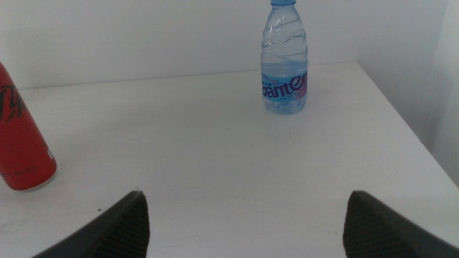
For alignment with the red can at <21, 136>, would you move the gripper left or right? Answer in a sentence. To bring the tool in line with the red can at <21, 136>, nudge it left.
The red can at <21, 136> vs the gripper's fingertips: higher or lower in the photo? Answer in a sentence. The red can at <21, 136> is higher in the photo.
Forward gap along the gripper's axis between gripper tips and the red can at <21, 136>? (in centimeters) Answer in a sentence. To be level with the red can at <21, 136>, the gripper must still advance 22.5 cm.
